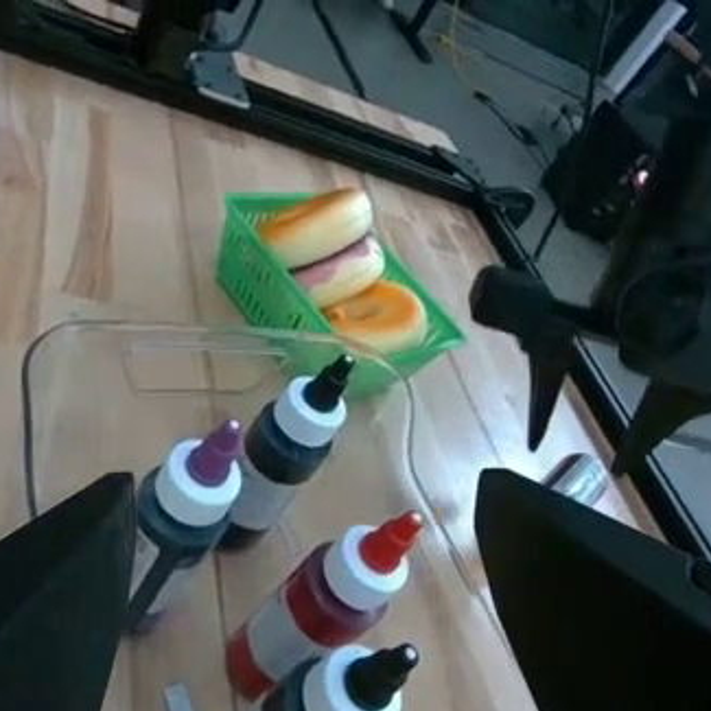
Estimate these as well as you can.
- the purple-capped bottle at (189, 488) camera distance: 9.4 inches
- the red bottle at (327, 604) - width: 1.3 inches
